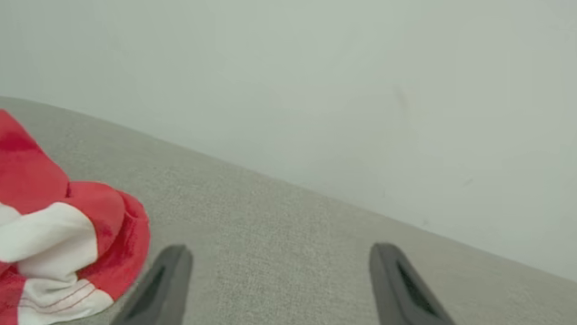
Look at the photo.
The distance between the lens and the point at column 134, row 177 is 0.355 metres.
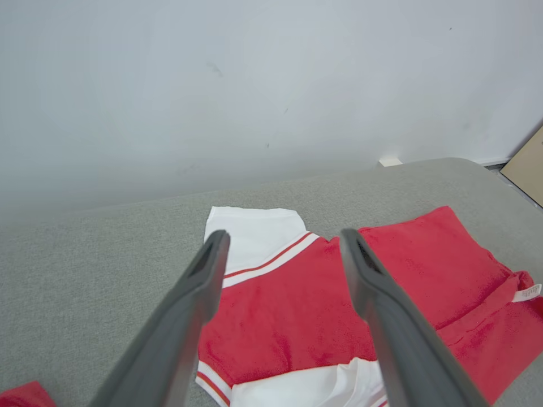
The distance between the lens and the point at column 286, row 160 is 0.741 metres.
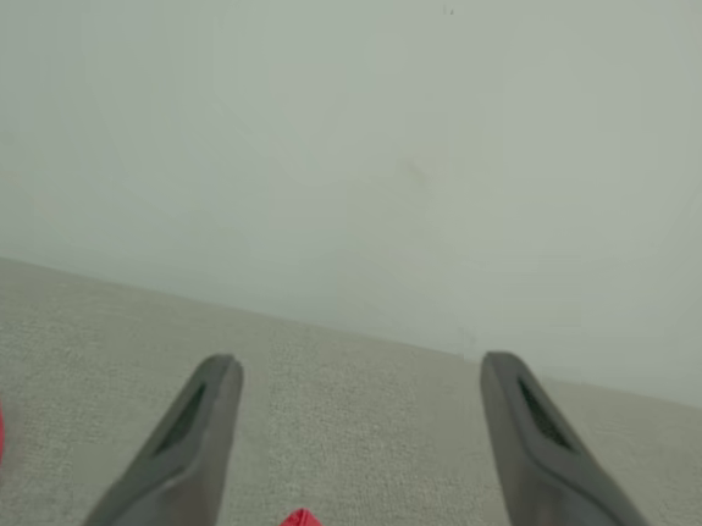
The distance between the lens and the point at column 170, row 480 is 0.079 metres.
